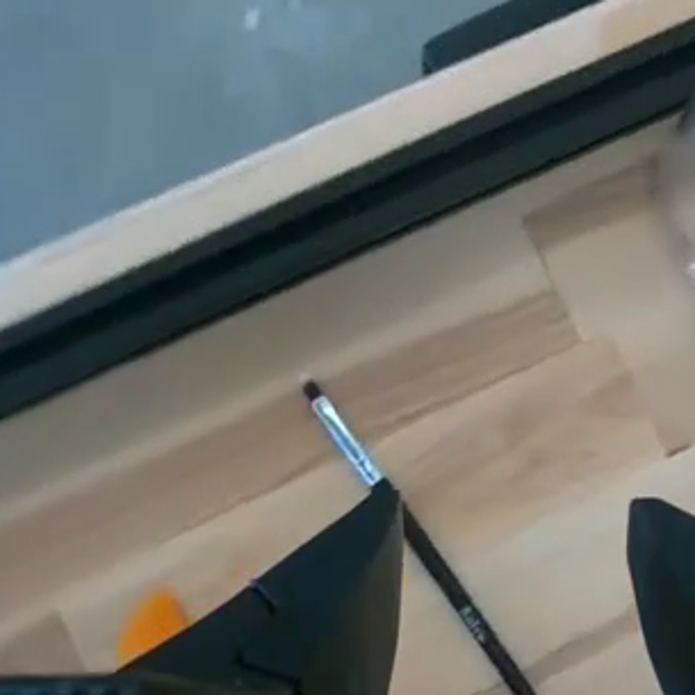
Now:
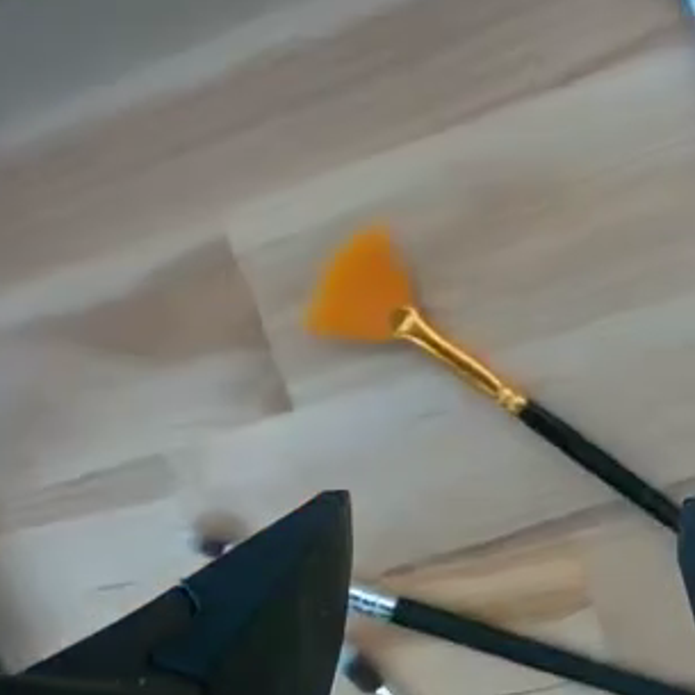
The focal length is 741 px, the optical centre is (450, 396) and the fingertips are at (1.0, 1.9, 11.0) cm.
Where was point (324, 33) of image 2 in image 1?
[126, 470]
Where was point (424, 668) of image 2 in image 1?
out of view
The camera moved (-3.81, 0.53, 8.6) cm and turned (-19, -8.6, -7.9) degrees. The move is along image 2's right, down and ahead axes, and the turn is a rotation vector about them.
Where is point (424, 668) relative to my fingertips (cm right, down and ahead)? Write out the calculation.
Same point in image 1: out of view, so can't triangulate
Depth by eye ≈ 16.9 cm
Right of the camera = (x - centre x) * depth / focal length = (424 - 450) * 16.9 / 741 = -0.6 cm
Down from the camera = (y - centre y) * depth / focal length = (668 - 396) * 16.9 / 741 = 6.2 cm
Offset = (right, down, depth) - fingertips = (-0.6, 6.2, 16.9) - (1.0, 1.9, 11.0) = (-1.6, 4.3, 5.9) cm
Between the fingers? no
